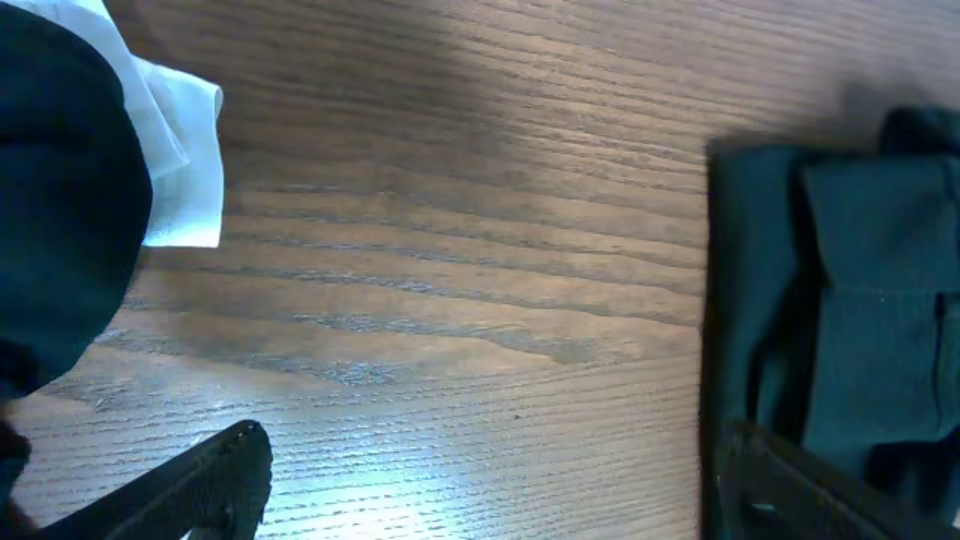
Relative to the jaws, the side-to-side position of the black garment near (75, 180) is 95 millimeters to the left.
The forward offset of the black garment near (75, 180) from the gripper's fingertips along the approach axis is 40 millimeters.
In my own camera frame, to point at the black garment near (75, 180) I have to go up.
